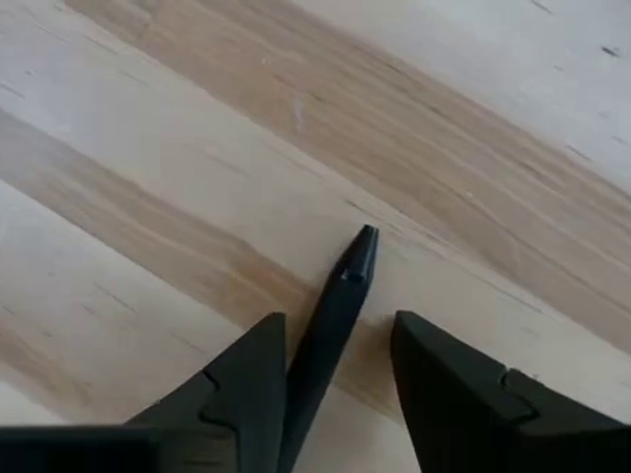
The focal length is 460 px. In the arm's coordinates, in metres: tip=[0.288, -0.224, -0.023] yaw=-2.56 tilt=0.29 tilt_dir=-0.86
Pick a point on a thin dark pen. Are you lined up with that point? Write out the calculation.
Thin dark pen: at (350, 281)
Going straight down, the gripper lands at: (345, 332)
Gap right in the image: about 0.000 m
Gap up in the image: about 0.014 m
Image right, in the arm's axes = (cos(yaw), sin(yaw)) = (cos(-2.56), sin(-2.56)) = (-0.836, -0.549)
Image up, in the arm's axes = (-sin(yaw), cos(yaw)) = (0.549, -0.836)
Move = gap right * image right + gap up * image up = 0.000 * (-0.836, -0.549) + 0.014 * (0.549, -0.836) = (0.008, -0.012) m
New position = tip + move = (0.288, -0.224) + (0.008, -0.012) = (0.296, -0.236) m
Length of the move = sqrt(0.008^2 + (-0.012)^2) = 0.014 m
Lined up (within 0.02 m)? 0.014 < 0.02, so yes
